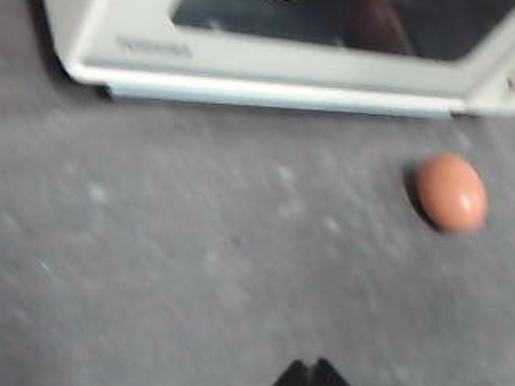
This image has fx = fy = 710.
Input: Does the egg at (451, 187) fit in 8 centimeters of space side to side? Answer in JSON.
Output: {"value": true}
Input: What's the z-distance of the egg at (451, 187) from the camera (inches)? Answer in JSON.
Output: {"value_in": 19}
